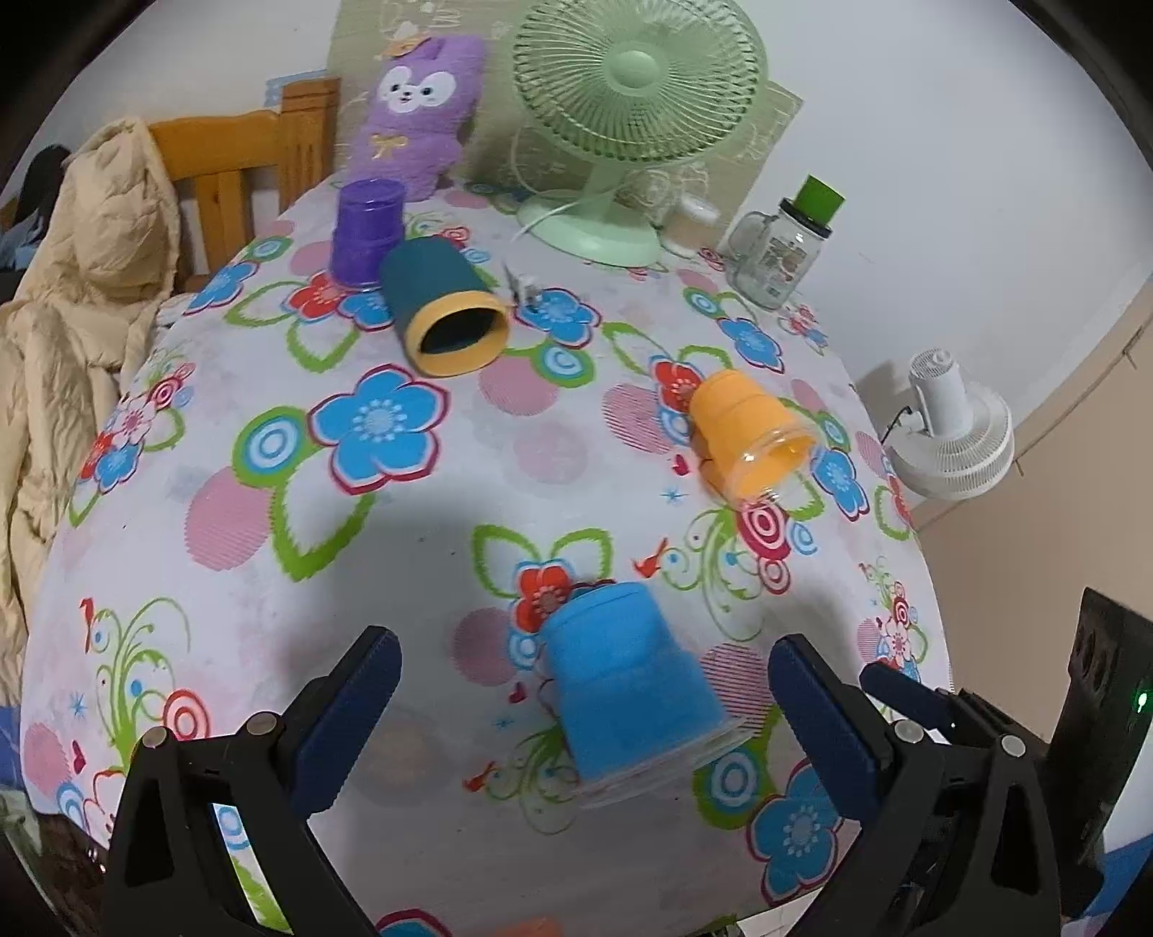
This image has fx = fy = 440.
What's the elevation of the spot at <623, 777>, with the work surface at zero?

56 millimeters.

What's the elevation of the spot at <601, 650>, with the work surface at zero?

47 millimeters.

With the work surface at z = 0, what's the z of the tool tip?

80 millimeters.

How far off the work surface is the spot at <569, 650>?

38 millimeters.

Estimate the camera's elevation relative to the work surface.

204 millimeters.

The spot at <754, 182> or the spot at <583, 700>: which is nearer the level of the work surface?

The spot at <583, 700>.

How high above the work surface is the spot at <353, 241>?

45 millimeters.

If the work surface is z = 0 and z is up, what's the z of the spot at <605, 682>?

48 millimeters.

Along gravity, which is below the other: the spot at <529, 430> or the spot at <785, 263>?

The spot at <529, 430>.

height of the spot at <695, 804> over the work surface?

0 millimeters.

